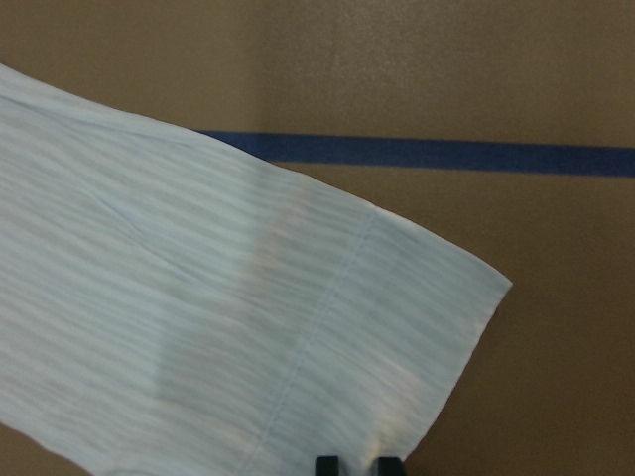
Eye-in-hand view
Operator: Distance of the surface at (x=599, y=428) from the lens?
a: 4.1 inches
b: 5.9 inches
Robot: b
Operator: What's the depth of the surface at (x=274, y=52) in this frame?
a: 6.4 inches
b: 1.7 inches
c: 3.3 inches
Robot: a
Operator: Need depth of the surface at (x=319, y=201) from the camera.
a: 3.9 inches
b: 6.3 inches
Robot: b
